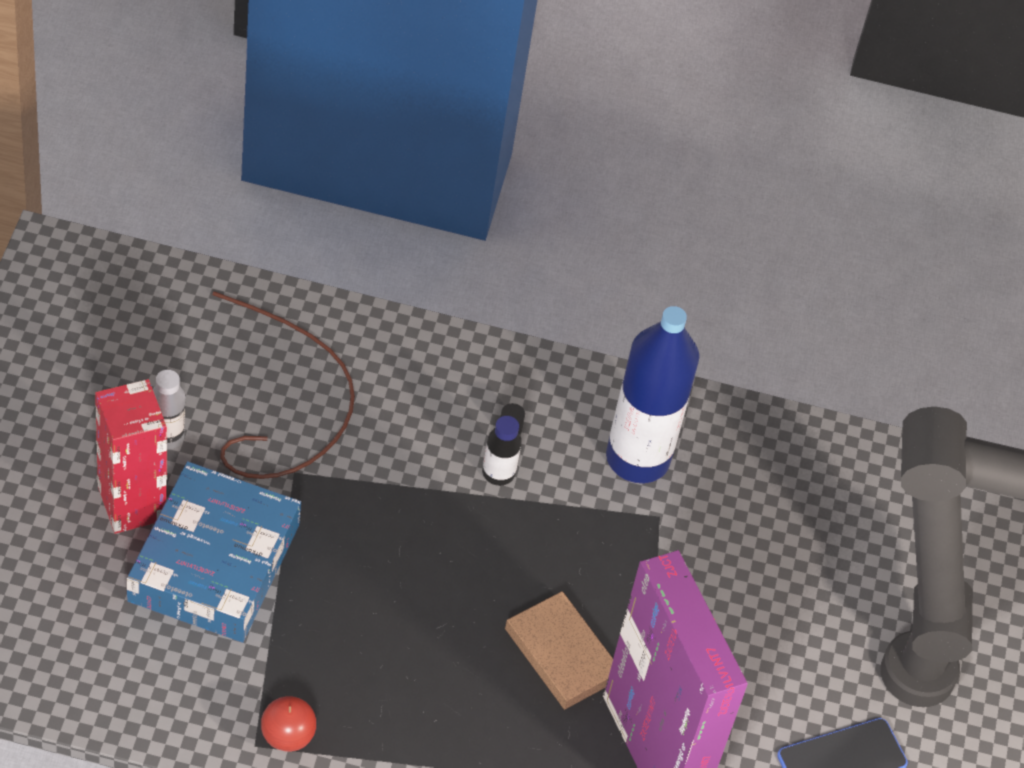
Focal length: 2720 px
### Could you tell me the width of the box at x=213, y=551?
16 cm wide.

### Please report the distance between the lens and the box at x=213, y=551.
It's about 342 cm away.

